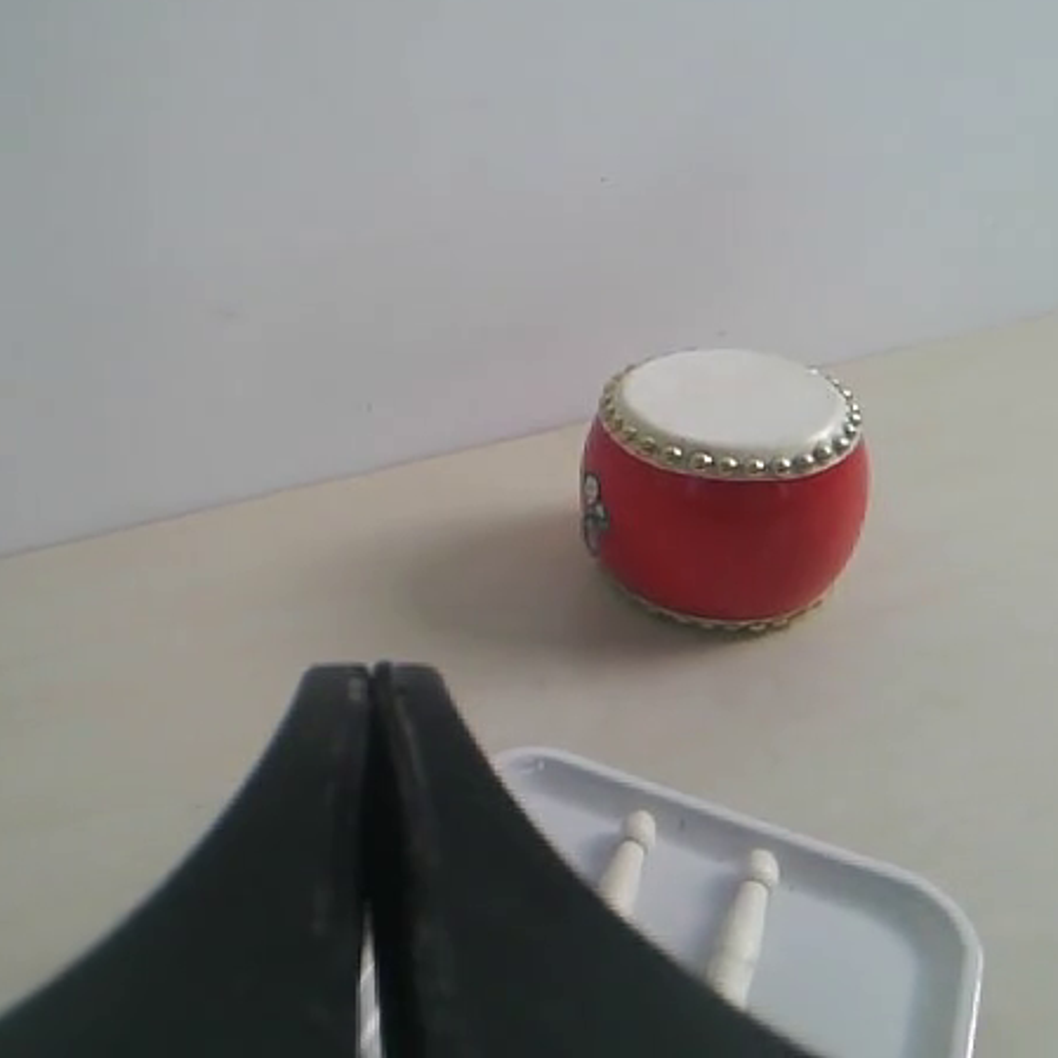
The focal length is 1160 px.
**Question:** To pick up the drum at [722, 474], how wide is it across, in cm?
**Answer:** about 13.4 cm

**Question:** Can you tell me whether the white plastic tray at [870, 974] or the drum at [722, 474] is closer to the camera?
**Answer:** the white plastic tray

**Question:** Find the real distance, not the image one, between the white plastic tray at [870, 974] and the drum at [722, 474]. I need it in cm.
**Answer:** about 21.2 cm

